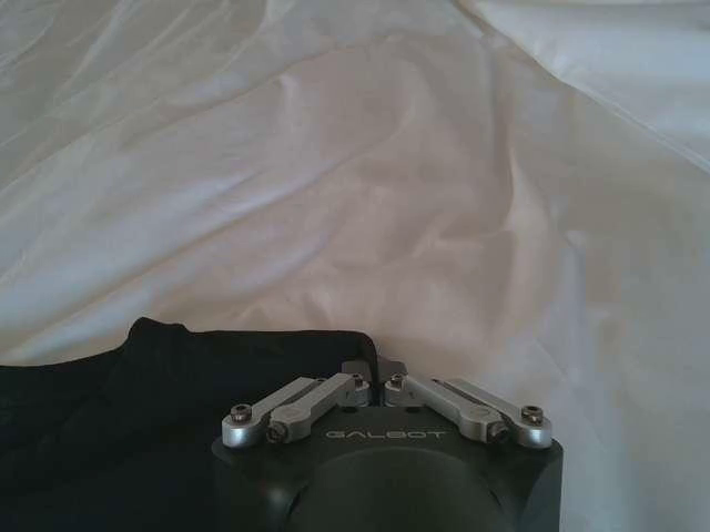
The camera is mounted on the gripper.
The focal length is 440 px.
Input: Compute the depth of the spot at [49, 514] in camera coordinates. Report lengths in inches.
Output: It's about 7.8 inches away.
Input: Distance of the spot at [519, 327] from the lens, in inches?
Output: 8.1 inches from the camera.
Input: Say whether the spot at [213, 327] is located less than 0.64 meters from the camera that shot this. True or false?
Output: True
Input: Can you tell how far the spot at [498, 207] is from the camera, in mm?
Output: 268 millimeters, roughly.
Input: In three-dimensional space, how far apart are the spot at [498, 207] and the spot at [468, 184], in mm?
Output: Approximately 31 millimeters.
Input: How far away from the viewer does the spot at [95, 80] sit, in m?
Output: Its depth is about 0.545 meters.
